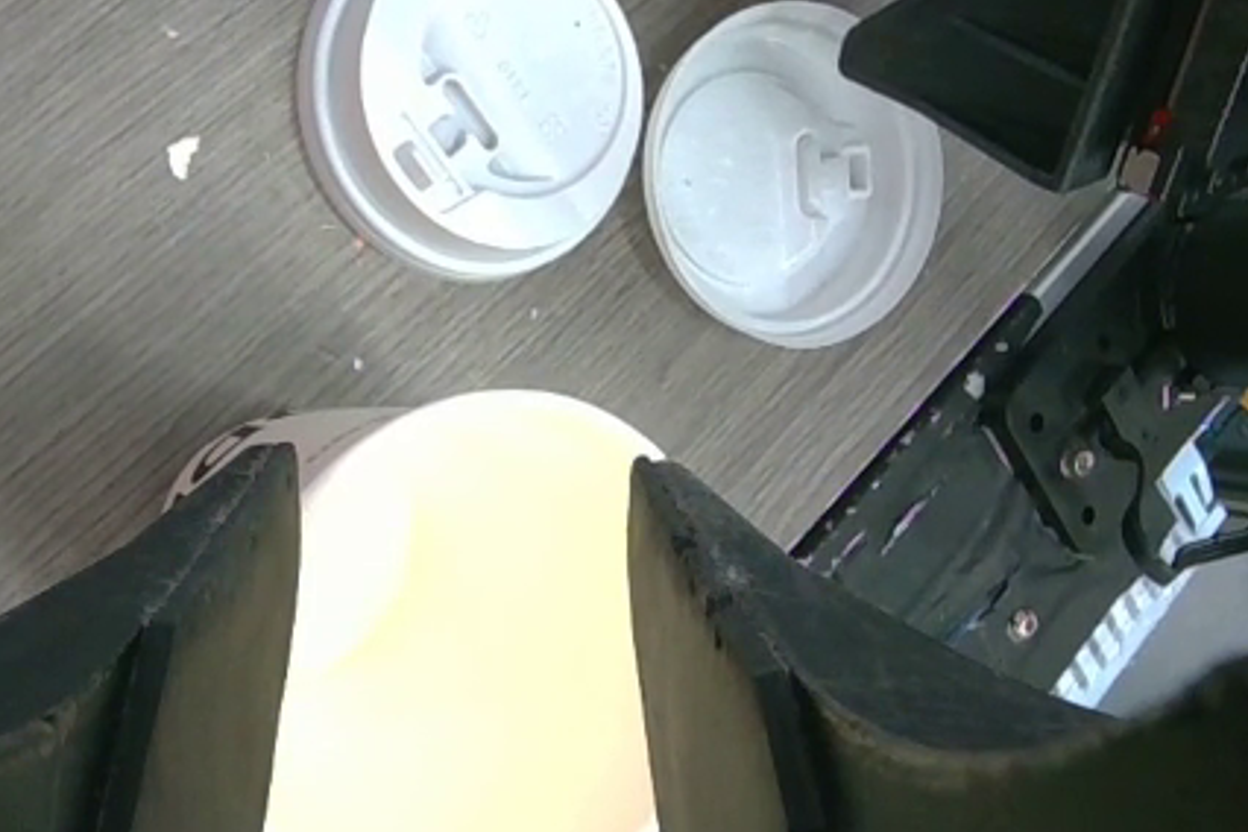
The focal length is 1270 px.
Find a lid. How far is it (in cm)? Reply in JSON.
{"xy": [795, 168], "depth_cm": 35.3}
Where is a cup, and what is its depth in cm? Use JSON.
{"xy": [458, 812], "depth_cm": 21.4}
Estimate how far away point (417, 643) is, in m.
0.25
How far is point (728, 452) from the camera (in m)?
0.35
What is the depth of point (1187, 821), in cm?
3.8
